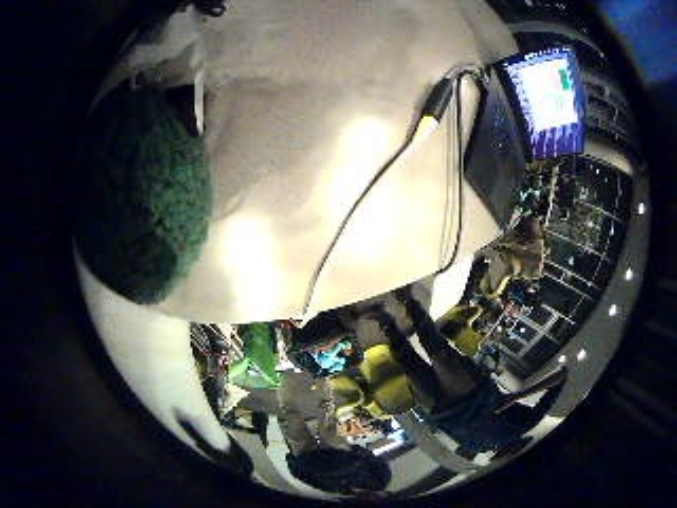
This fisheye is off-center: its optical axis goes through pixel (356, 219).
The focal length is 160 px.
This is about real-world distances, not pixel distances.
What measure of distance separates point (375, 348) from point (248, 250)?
1.994 m

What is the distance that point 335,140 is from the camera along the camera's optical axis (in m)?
0.120

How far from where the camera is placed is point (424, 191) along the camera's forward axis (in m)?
0.178

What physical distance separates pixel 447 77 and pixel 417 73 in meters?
0.058

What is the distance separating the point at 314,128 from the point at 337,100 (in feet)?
0.100

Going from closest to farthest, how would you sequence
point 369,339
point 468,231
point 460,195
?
1. point 460,195
2. point 468,231
3. point 369,339

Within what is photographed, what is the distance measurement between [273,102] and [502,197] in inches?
16.70

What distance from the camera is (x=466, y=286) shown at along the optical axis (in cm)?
181.8

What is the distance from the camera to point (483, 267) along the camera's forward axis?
1812mm

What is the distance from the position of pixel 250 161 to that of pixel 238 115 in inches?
1.44

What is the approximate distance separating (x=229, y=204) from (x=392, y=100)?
16.6cm

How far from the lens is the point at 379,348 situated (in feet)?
4.668

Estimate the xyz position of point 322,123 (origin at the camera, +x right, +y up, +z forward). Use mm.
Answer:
(-29, 68, 112)

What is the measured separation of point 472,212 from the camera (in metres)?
0.250

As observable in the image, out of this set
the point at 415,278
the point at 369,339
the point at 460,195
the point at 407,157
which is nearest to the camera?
the point at 407,157

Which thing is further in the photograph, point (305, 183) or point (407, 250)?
point (407, 250)

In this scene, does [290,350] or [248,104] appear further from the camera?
[290,350]

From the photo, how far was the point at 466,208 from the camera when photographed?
23.4cm

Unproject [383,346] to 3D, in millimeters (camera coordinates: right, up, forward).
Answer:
(274, -1520, 1448)

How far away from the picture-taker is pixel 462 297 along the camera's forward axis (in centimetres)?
177.0

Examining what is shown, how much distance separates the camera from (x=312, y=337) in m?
0.811

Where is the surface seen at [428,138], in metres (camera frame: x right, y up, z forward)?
(0.078, 0.083, 0.162)

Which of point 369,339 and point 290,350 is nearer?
point 290,350
